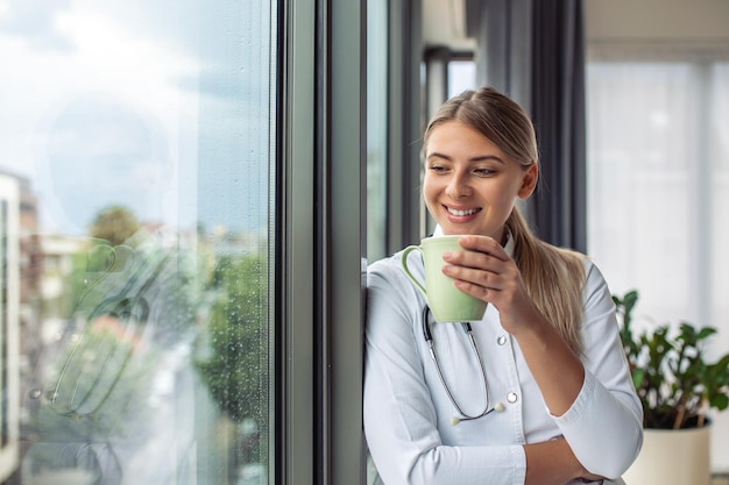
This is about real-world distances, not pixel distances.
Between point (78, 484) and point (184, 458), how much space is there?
23 cm

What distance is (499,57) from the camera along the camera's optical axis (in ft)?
10.7

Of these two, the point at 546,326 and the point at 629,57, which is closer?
the point at 546,326

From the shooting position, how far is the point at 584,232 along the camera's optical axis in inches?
138

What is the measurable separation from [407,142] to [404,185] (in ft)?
0.50

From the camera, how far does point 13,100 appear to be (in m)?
0.43

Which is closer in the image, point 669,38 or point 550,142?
point 550,142

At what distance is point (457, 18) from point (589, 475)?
8.66ft

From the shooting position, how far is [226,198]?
0.85m

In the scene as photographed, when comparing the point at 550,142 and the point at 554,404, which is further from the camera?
the point at 550,142

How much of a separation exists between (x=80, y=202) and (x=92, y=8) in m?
0.13

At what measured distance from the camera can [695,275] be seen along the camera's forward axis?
4180 millimetres

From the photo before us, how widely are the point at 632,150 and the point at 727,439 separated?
158cm

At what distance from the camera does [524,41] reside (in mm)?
3211

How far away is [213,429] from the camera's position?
0.84 m

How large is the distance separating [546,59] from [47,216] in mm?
3314

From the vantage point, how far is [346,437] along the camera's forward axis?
3.58 feet

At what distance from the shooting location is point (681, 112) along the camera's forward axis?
418cm

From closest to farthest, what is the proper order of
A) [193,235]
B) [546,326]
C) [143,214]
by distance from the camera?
[143,214] < [193,235] < [546,326]

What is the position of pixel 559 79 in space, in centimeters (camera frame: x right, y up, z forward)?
(87, 73, 356)

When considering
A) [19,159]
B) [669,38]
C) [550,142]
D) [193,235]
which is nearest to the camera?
[19,159]

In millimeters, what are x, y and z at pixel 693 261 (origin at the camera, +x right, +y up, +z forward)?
(1727, -98, 4180)

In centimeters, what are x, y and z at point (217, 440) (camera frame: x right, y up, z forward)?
(-16, -21, 84)
